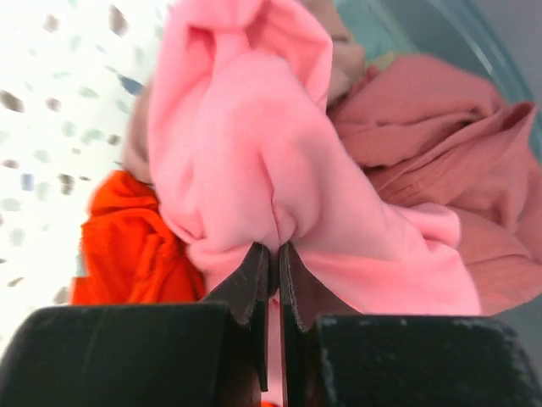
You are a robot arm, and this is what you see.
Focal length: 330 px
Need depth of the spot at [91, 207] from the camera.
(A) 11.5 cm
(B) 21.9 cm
(B)
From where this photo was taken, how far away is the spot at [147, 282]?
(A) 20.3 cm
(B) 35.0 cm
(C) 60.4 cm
(A)
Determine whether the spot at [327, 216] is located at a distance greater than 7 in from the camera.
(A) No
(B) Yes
(A)
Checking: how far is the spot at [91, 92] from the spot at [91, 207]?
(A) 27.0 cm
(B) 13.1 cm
(B)
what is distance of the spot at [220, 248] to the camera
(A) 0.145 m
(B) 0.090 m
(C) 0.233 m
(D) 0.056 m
(A)
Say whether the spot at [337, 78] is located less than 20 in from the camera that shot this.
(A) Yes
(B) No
(A)
